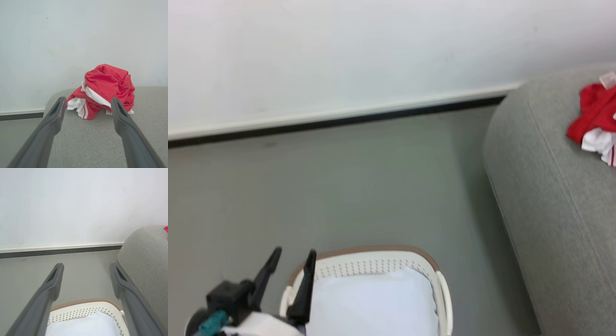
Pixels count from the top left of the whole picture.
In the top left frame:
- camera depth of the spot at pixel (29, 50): 58.9 cm.
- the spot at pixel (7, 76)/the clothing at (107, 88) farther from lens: The spot at pixel (7, 76).
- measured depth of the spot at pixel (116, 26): 64.4 cm.
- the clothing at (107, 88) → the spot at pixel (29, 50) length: 49.4 cm.
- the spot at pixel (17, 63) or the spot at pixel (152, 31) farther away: The spot at pixel (152, 31).
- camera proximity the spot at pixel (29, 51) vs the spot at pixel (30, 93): The spot at pixel (29, 51).
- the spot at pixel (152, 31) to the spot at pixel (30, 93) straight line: 84.1 cm.
